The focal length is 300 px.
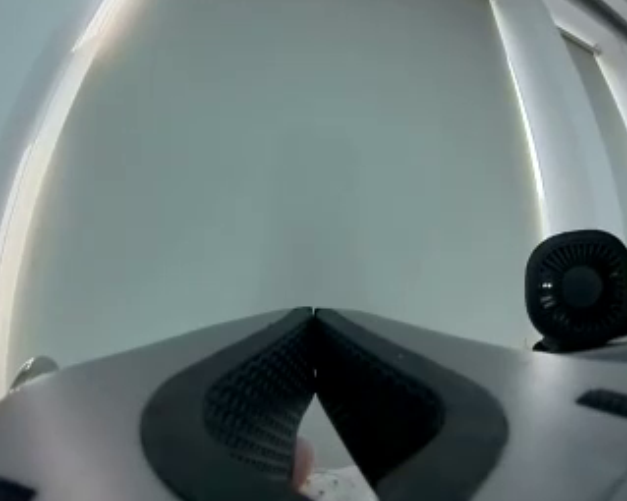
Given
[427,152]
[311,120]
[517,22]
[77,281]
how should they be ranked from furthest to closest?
[517,22]
[427,152]
[311,120]
[77,281]

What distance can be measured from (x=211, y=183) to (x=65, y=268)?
400mm

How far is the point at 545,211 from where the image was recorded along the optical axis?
40.07 inches

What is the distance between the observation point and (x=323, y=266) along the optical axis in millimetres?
749

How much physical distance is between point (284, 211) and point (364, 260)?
244 mm

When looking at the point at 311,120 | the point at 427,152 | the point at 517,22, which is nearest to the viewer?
the point at 311,120

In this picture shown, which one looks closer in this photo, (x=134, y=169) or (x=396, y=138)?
(x=134, y=169)

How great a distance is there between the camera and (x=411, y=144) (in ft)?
2.789

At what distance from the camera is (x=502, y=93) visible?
3.280ft

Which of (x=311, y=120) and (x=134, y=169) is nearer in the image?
(x=134, y=169)

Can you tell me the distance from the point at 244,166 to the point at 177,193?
0.178 meters

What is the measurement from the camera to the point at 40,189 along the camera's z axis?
569 mm

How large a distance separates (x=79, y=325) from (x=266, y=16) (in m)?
1.021

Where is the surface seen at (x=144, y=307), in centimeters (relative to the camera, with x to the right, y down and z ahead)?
(-37.2, 14.2, 63.3)

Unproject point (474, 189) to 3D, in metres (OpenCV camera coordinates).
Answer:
(0.538, -0.181, 0.903)

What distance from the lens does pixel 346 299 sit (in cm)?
75.9

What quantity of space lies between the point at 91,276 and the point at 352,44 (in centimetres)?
102.2

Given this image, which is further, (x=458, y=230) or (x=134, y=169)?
(x=458, y=230)

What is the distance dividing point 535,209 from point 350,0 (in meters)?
1.082

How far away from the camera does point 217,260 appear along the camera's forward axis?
2.239 ft

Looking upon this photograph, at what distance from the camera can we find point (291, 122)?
75.4cm

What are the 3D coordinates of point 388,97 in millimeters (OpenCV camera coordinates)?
(245, -482, 844)

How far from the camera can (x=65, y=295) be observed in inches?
22.99
